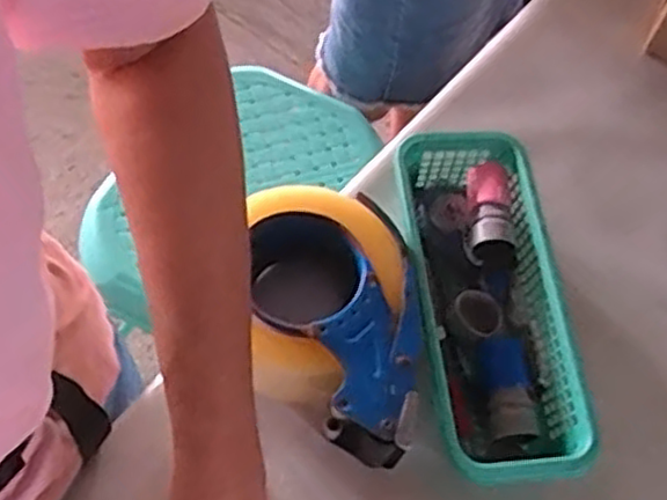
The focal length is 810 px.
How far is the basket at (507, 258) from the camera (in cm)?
50.5
